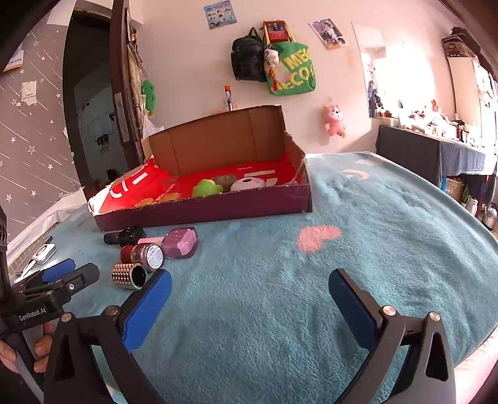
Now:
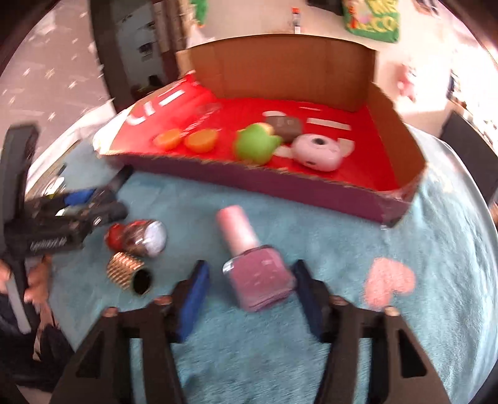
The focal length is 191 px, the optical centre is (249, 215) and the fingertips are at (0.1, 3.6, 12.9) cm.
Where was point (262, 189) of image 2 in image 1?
[214, 217]
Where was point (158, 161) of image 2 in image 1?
[142, 212]
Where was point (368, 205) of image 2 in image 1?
[283, 199]
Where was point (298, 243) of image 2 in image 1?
[242, 235]
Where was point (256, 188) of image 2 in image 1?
[210, 217]
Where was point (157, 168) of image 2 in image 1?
[141, 220]
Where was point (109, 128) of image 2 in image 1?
[97, 197]
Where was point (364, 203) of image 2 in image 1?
[279, 199]
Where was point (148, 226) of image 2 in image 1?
[149, 246]
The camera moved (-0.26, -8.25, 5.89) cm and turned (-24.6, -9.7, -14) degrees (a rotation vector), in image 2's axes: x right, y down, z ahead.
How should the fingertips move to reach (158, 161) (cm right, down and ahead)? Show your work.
Match in image 1: (142, 212)
Lens distortion: large, but it has little effect on this depth
Corrected for the turn = (142, 212) rotated by (24.6, 9.7, 14) degrees = (185, 104)
Disparity in y = 104 - 161 = -57 px
Pixels from centre = 104 - 215 = -111 px
Depth = (focal length * move down - pixels from centre * move ahead) / disparity = (191 * (-8.25) - (-111) * 5.89) / (-57) = (-1575.75 - (-653.79)) / (-57) = -921.96 / (-57) = 16.2 cm
Right of the camera: about -8.7 cm
Down from the camera: about -5.2 cm
From the fingertips = (right, down, depth) - fingertips = (-8.7, -5.2, 16.2) - (0.1, 3.6, 12.9) = (-8.8, -8.8, 3.3) cm
Between the fingers? no
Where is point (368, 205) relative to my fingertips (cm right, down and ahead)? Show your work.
Match in image 1: (283, 199)
Lens distortion: large, but it has little effect on this depth
Corrected for the turn = (283, 199) rotated by (24.6, 9.7, 14) degrees = (340, 120)
Disparity in y = 120 - 205 = -85 px
Pixels from centre = 120 - 215 = -95 px
Depth = (focal length * move down - pixels from centre * move ahead) / disparity = (191 * (-8.25) - (-95) * 5.89) / (-85) = (-1575.75 - (-559.55)) / (-85) = -1016.2 / (-85) = 12.0 cm
Right of the camera: about 8.7 cm
Down from the camera: about -0.7 cm
From the fingertips = (right, down, depth) - fingertips = (8.7, -0.7, 12.0) - (0.1, 3.6, 12.9) = (8.6, -4.3, -0.9) cm
Between the fingers? no
